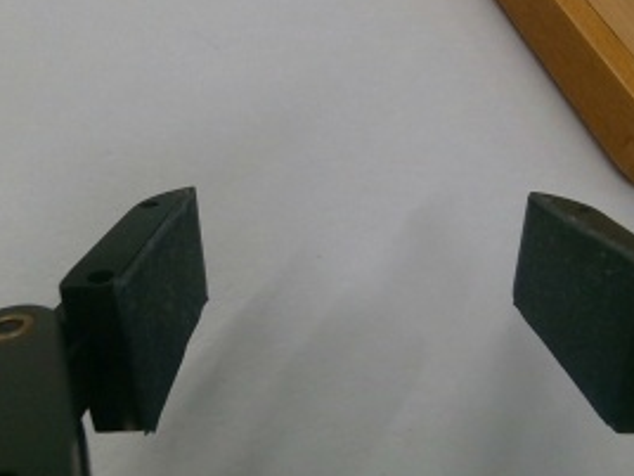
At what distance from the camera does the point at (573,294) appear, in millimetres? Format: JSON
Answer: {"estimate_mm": 87}
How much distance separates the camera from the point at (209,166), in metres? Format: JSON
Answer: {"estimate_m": 0.148}
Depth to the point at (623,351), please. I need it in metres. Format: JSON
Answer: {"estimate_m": 0.075}
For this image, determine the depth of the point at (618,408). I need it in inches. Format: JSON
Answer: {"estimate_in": 3.0}
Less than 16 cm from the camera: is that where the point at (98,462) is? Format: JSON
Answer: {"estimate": true}
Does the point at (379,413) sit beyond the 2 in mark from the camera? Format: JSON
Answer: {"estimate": true}
